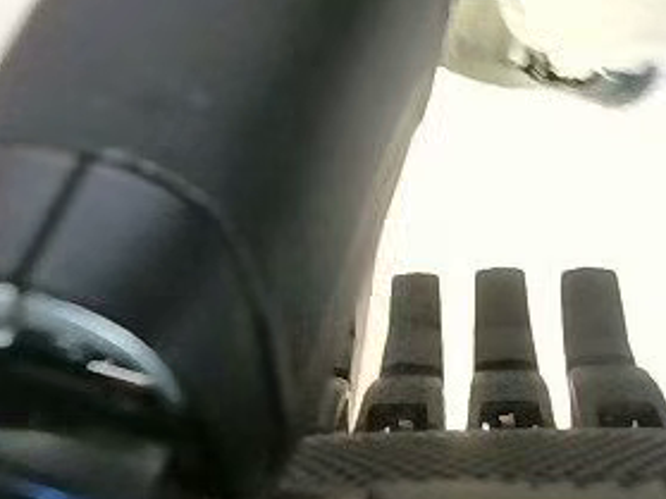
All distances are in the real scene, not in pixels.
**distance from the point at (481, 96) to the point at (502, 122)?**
32 mm

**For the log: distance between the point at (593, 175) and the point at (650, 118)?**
67 mm

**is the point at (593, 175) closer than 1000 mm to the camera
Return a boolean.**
true

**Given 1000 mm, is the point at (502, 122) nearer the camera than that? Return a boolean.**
true

